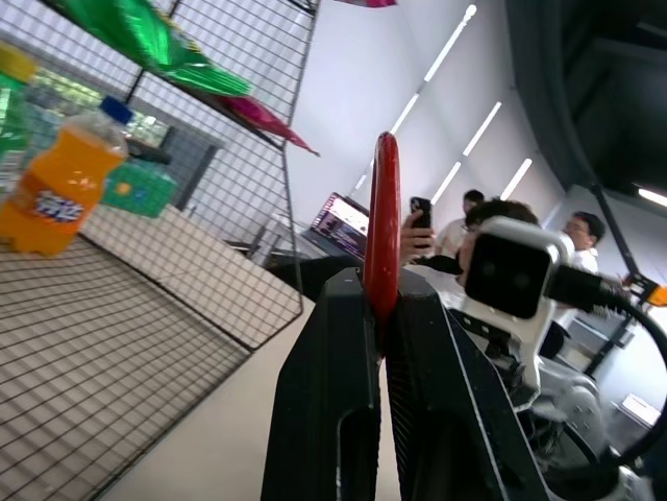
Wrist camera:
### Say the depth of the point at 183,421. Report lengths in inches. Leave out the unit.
11.4

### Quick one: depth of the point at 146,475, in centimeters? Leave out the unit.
23.3

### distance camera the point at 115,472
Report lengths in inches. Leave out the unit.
8.8

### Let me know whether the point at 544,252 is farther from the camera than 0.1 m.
yes

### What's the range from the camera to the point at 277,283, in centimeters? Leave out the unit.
70.9

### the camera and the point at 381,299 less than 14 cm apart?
yes

